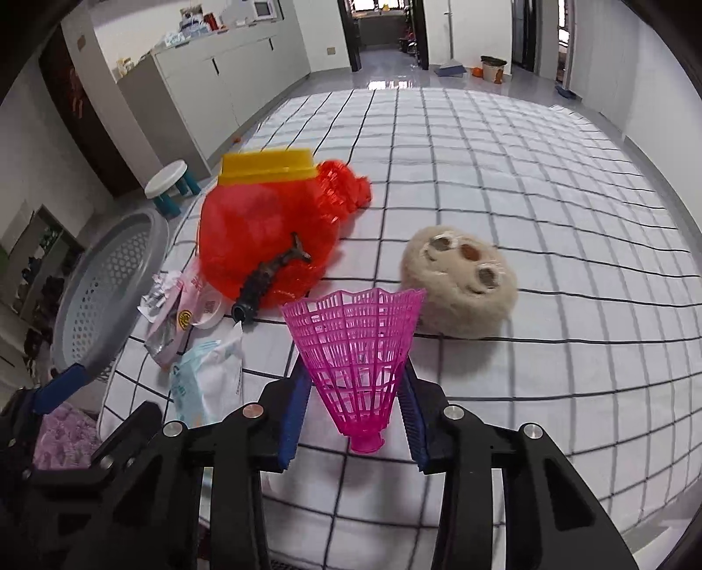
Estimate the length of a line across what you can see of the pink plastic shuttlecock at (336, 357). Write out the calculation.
Physical size ≈ 4.0 cm
Edges: (296, 347), (401, 375)
Apparent size = √((401 − 296)² + (375 − 347)²) = 109 px
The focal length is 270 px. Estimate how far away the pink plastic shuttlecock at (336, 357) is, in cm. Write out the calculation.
Depth = focal length × physical size ÷ apparent size = 270 × 4.0 ÷ 109 = 9.9 cm
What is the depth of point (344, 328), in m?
0.094
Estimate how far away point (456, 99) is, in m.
0.367
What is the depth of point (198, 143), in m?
1.092
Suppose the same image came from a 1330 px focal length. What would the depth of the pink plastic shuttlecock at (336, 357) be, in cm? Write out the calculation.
Depth = focal length × physical size ÷ apparent size = 1330 × 4.0 ÷ 109 = 48.8 cm
